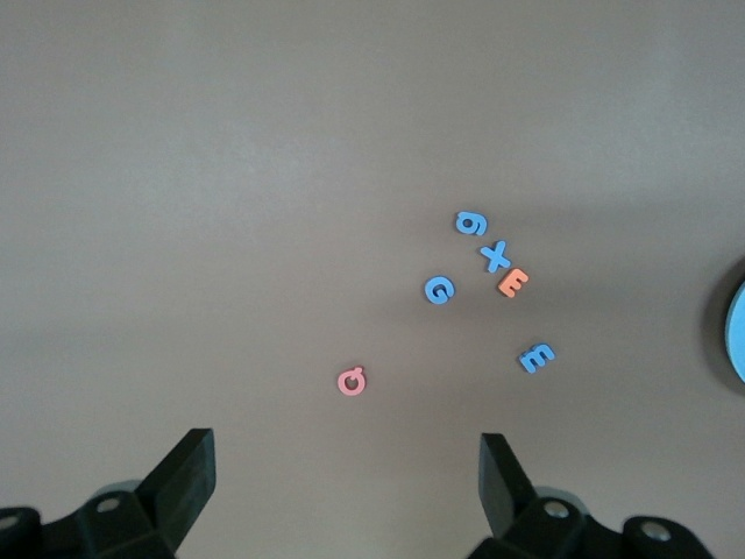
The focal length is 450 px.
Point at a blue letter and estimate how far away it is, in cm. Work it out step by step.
Location: (438, 290)
Opposite edges: (429, 280), (449, 300)
Size in the image = √((449 - 429)² + (300 - 280)²) = 28 px
True size ≈ 3.3 cm
Depth = focal length × true size / size in the image = 450 × 3.3 / 28 = 53.0 cm
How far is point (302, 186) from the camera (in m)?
0.51
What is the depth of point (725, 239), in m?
0.52
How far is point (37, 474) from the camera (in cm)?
58.9
